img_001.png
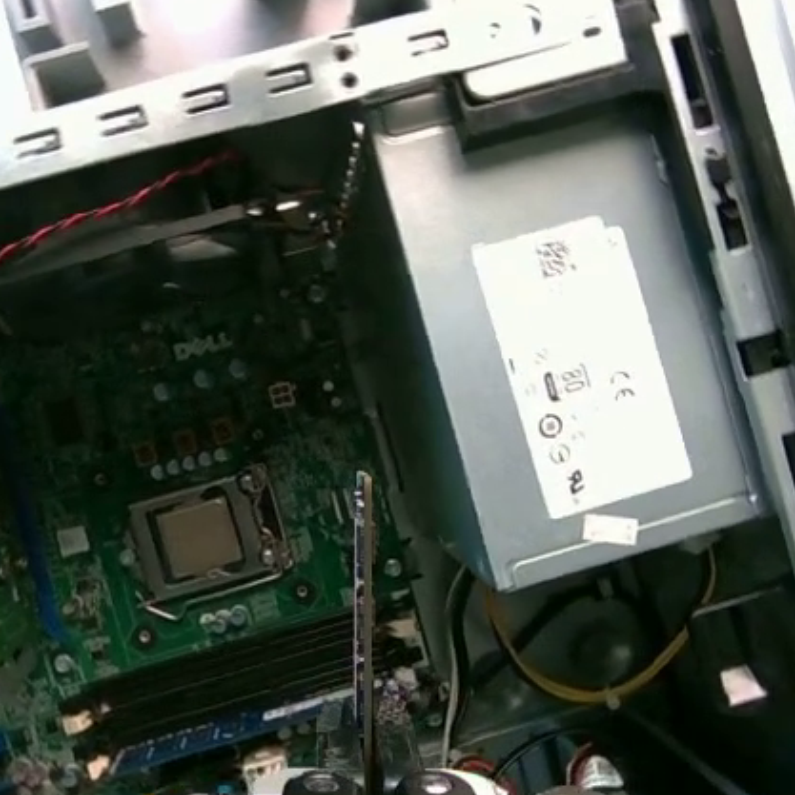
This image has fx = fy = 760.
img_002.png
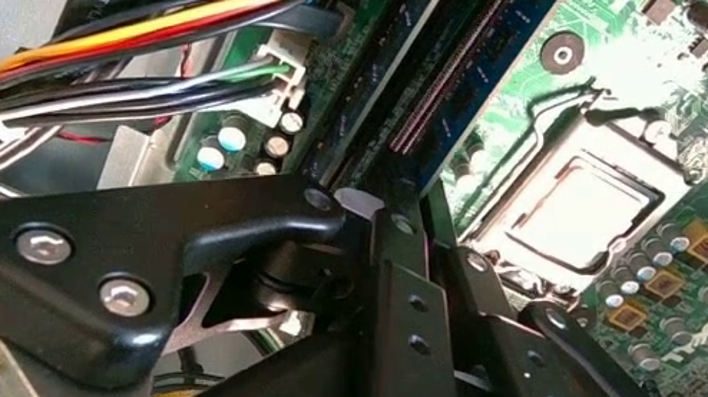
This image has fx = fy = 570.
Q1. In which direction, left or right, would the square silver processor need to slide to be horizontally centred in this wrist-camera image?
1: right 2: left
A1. 2

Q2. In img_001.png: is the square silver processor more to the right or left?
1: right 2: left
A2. 2

